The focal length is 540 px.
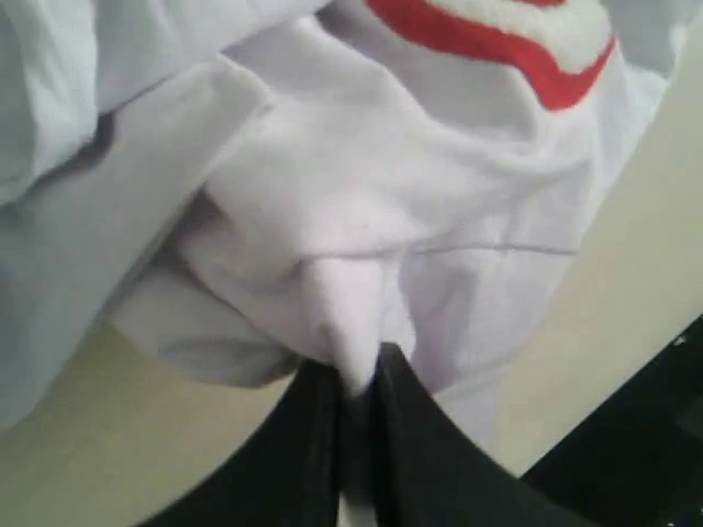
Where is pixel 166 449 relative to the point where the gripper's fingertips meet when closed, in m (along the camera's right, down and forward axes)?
(-0.087, 0.066, 0.134)

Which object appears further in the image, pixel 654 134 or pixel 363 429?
pixel 654 134

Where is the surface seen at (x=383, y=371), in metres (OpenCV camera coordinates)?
(0.006, 0.024, 0.100)

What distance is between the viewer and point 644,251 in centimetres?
34.1

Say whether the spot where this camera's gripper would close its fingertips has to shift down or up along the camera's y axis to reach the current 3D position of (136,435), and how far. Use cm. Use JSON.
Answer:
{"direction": "down", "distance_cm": 5.7}

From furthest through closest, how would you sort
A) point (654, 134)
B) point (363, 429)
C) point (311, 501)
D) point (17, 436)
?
point (654, 134) → point (17, 436) → point (363, 429) → point (311, 501)

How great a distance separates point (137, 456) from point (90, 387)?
0.135 feet

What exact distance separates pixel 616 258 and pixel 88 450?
305mm

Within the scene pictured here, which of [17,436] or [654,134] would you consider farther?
[654,134]

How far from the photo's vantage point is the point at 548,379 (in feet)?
1.093

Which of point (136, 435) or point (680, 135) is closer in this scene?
point (136, 435)

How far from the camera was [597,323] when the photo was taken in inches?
13.37

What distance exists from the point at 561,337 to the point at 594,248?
0.057 meters

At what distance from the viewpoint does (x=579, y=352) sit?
33.9cm

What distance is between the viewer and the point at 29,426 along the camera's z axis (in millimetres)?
230

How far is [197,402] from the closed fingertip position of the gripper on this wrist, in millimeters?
160

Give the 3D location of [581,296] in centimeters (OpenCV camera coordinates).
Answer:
(14.1, 3.5, 33.0)

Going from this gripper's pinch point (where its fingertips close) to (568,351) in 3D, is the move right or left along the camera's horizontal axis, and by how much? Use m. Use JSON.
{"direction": "right", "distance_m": 0.133}

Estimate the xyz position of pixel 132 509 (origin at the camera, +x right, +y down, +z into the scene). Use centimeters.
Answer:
(-10.0, 12.5, 25.2)

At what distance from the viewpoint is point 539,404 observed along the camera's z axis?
1.097ft

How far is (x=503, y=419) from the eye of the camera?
0.326 meters

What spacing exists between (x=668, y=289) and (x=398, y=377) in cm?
32.7

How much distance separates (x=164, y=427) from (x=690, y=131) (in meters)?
0.340

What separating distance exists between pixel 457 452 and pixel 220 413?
20.8cm

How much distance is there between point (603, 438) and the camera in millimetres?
360

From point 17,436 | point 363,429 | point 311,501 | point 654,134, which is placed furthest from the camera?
point 654,134

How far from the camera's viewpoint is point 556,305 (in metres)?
0.323
